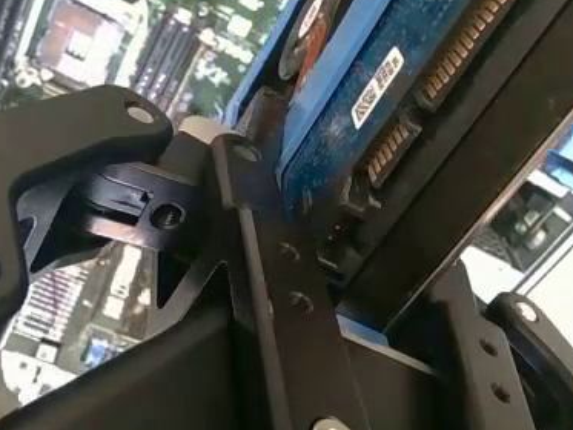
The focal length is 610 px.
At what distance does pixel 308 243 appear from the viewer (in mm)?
94

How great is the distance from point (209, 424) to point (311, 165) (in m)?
0.061

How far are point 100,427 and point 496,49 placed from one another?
0.234 feet

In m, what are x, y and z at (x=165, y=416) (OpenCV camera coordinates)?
(-0.013, 0.022, 0.066)

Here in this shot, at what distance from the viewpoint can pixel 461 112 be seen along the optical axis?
0.090 m

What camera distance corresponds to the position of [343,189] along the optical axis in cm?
10.4

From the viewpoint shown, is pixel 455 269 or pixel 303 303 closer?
pixel 303 303

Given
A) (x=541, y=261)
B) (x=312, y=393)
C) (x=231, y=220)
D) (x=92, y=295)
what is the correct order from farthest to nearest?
(x=92, y=295) > (x=541, y=261) > (x=231, y=220) > (x=312, y=393)

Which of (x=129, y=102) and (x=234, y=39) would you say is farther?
(x=234, y=39)

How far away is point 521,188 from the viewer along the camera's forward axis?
379 millimetres

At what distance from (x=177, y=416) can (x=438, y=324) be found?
49 millimetres

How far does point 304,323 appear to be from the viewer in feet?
0.258

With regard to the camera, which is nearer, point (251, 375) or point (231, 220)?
point (251, 375)

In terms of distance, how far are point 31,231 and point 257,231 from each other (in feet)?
0.109

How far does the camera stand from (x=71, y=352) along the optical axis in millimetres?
426

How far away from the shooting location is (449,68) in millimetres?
91

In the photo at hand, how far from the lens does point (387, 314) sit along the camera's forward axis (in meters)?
0.108

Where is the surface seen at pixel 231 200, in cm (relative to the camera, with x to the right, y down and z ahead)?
(-0.9, -0.2, 9.8)

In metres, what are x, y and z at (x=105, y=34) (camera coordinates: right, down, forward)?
(-0.130, -0.130, 0.431)

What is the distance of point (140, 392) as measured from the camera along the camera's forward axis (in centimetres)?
6.7

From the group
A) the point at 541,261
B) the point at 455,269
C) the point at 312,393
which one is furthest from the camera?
the point at 541,261

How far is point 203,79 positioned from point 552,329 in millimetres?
375

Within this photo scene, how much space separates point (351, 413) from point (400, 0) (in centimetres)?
7.4
